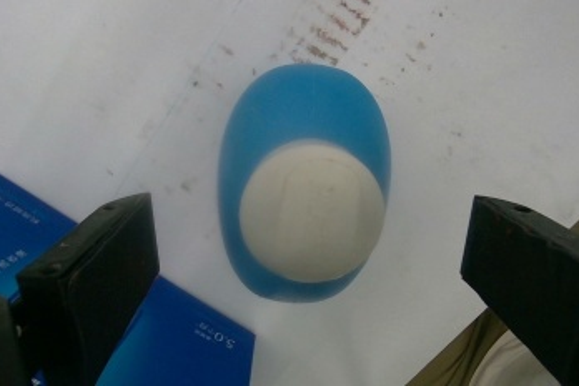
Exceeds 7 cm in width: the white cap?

no

